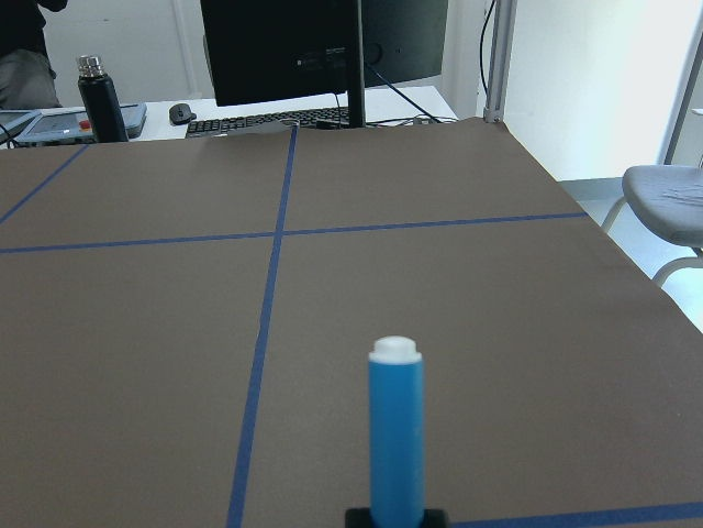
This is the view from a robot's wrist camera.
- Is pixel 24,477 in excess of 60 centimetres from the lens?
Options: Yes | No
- No
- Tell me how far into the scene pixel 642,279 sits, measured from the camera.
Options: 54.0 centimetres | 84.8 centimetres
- 54.0 centimetres
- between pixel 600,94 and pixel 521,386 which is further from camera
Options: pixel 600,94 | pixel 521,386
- pixel 600,94
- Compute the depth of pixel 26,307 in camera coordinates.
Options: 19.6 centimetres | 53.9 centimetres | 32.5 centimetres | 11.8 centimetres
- 53.9 centimetres
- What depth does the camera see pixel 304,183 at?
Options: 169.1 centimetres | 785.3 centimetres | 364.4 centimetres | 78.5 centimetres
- 78.5 centimetres
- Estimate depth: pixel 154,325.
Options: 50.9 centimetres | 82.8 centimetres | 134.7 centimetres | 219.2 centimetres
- 50.9 centimetres
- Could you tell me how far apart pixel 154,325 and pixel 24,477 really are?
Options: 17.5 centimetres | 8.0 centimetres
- 17.5 centimetres
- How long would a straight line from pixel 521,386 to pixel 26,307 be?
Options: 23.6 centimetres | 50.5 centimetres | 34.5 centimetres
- 50.5 centimetres
